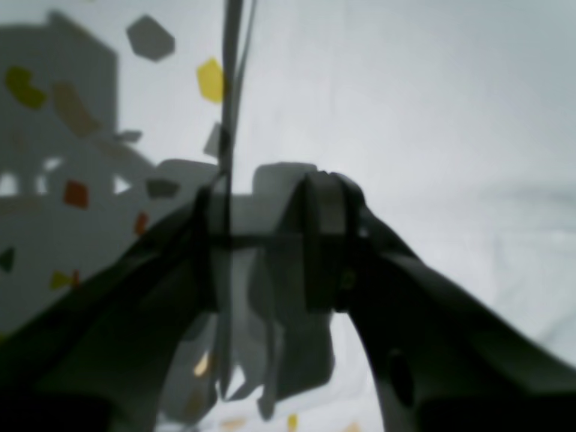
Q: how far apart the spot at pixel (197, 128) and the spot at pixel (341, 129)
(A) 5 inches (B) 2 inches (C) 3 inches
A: (B) 2 inches
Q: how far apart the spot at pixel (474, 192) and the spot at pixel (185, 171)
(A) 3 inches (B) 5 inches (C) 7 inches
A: (B) 5 inches
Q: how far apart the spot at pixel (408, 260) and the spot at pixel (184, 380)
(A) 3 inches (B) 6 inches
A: (A) 3 inches
